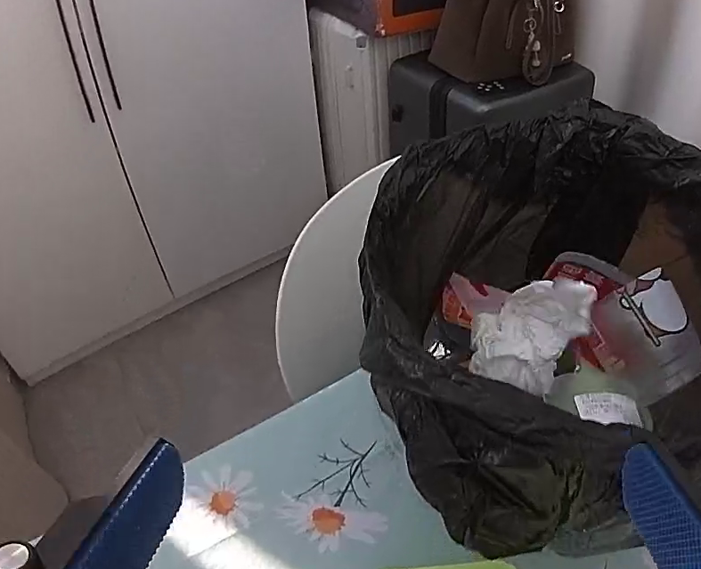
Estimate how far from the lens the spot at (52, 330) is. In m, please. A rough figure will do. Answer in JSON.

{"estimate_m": 1.3}

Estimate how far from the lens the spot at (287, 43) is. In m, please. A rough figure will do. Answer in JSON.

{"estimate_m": 1.2}

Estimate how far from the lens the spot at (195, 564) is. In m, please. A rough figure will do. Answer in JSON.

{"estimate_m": 0.3}

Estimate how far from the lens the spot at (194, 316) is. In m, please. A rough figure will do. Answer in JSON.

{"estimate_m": 1.5}

